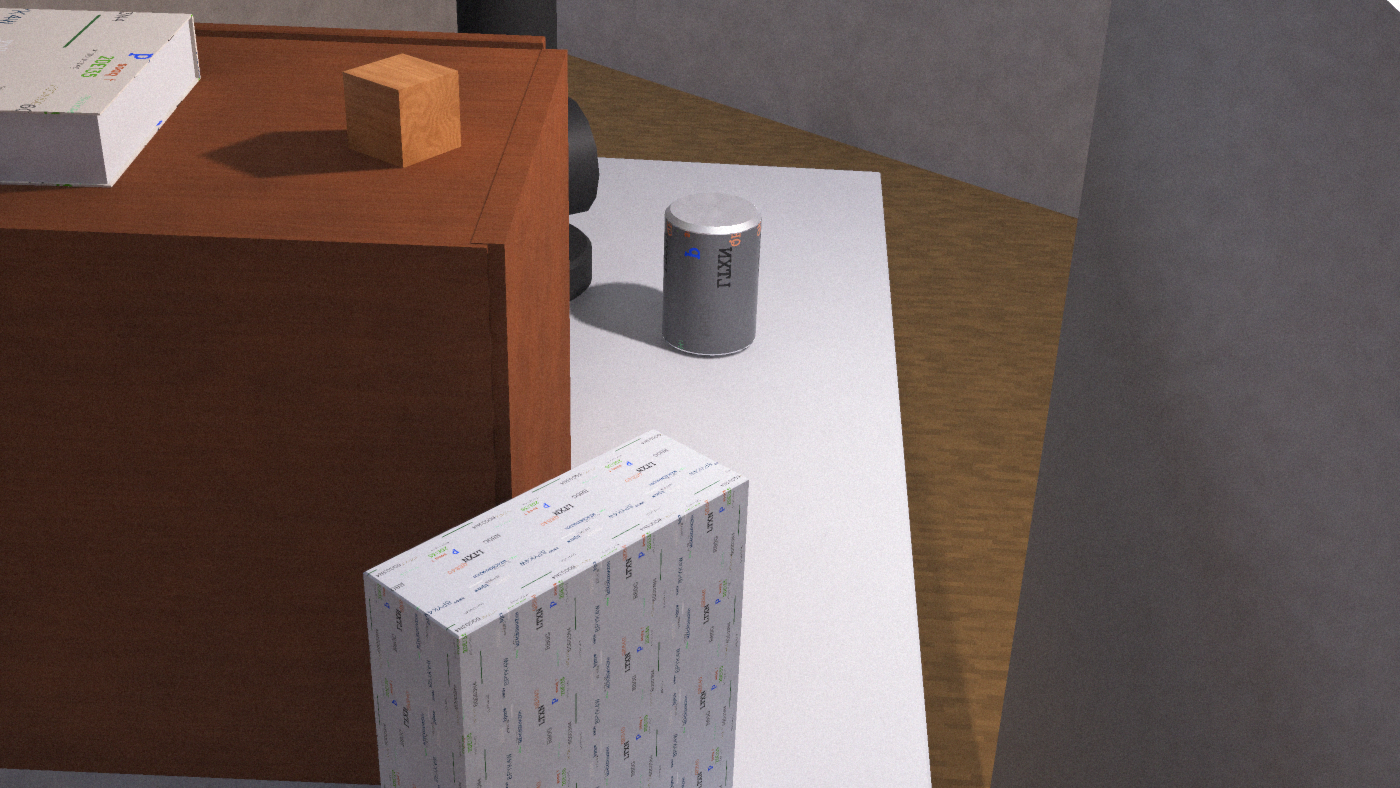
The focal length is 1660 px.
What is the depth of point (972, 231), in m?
3.760
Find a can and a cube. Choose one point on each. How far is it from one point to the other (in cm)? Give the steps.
Can: pixel (711, 274), depth ≈ 124.7 cm
Cube: pixel (402, 109), depth ≈ 77.4 cm
Gap across the image ≈ 15.4 cm
Depth gap = 124.7 - 77.4 = 47.3 cm
Distance = sqrt(gap across the image^2 + depth gap^2) = sqrt(15.4^2 + 47.3^2) = 49.7 cm
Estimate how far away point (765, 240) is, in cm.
148.4
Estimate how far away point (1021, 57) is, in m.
3.792
